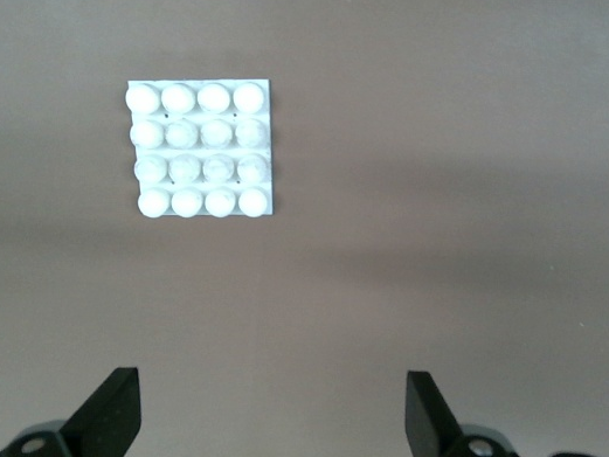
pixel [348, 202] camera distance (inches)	17.5
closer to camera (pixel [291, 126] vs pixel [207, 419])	pixel [291, 126]
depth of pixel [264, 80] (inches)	16.1
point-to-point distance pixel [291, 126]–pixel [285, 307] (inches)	7.4
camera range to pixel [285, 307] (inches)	18.9
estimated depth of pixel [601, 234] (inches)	17.8
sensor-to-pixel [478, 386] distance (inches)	20.1
